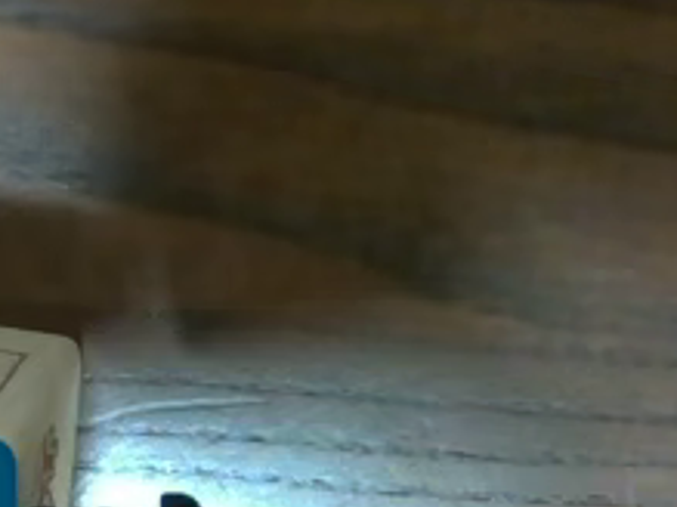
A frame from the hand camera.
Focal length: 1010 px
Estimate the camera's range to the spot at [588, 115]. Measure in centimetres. 11.3 centimetres
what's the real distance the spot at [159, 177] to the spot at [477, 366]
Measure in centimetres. 4.1 centimetres
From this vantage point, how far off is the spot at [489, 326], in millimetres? 117 millimetres
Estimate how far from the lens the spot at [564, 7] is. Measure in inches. 4.4 inches
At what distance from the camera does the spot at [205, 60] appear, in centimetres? 10.9 centimetres
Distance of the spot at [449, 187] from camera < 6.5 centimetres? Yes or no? No
